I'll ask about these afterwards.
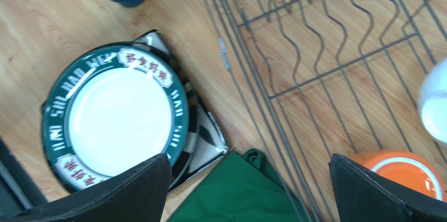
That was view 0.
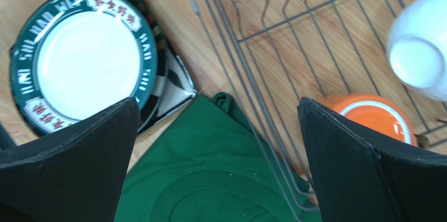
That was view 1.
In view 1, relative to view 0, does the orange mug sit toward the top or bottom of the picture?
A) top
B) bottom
A
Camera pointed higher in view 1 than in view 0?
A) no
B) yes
A
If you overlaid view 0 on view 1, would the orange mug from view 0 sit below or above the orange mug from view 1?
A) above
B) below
B
